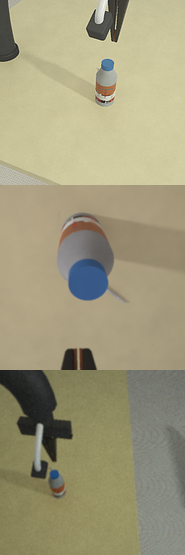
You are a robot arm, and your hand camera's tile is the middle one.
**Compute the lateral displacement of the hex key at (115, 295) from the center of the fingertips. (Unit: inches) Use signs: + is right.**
2.4

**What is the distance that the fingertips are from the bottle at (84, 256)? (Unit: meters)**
0.080

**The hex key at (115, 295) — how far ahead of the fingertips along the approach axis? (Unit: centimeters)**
18.8

